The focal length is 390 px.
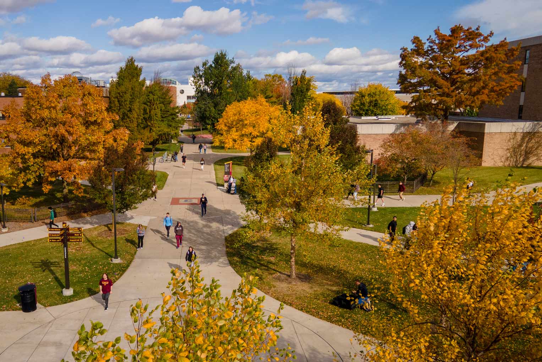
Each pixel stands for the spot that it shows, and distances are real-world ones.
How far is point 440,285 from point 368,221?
56.1 feet

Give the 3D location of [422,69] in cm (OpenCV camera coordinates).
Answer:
(1471, -1077, 3744)

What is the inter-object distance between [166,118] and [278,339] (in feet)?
162

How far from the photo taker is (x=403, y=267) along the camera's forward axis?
8.63 metres

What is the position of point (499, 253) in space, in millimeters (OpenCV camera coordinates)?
(4722, 1497, 7977)

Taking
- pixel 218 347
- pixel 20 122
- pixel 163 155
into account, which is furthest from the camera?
pixel 163 155

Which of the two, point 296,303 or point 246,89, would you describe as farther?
point 246,89

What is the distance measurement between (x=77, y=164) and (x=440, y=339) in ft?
75.6

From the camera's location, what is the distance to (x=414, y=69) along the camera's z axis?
3797 centimetres

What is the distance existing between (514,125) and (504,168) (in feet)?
15.1

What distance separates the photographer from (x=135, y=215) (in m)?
26.2

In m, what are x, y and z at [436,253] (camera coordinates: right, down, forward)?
(3.45, 1.52, 8.04)

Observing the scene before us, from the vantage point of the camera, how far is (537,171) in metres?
37.8

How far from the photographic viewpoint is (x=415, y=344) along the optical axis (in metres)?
7.43

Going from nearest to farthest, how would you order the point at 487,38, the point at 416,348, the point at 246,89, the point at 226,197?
the point at 416,348
the point at 226,197
the point at 487,38
the point at 246,89

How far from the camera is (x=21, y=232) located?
74.6 ft

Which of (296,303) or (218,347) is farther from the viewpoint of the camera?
(296,303)

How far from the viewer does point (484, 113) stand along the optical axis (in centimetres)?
6009

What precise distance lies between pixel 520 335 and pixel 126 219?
22.9 metres

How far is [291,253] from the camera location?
682 inches

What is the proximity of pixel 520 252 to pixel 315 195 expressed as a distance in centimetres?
853

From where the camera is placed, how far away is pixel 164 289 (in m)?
15.7

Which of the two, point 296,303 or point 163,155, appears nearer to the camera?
point 296,303
